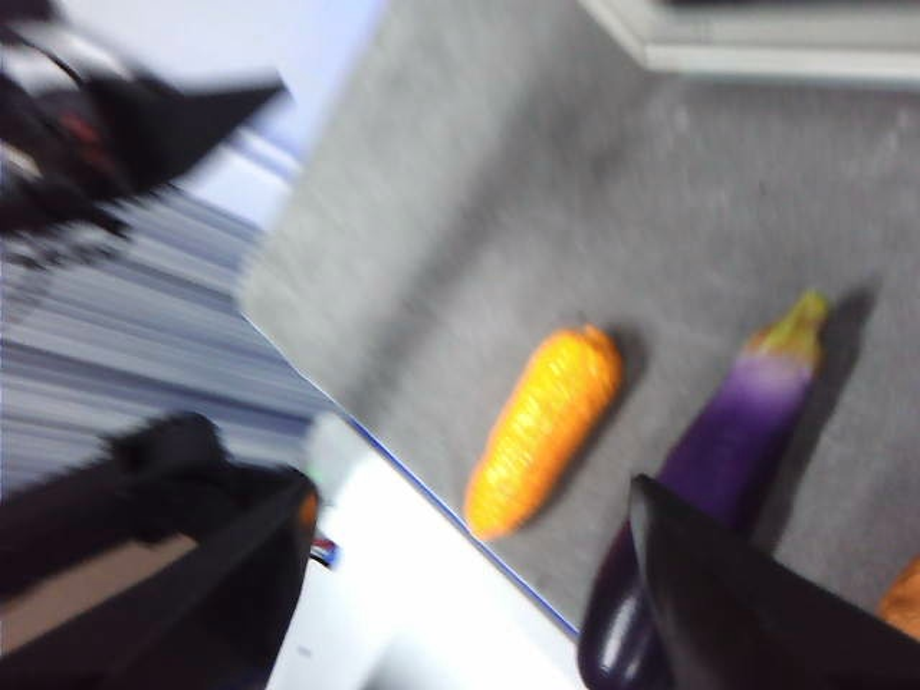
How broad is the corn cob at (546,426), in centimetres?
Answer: 4.8
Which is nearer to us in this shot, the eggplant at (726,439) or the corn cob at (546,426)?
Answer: eggplant
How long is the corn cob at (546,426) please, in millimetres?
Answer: 137
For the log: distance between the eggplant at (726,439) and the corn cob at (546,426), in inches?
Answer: 3.9
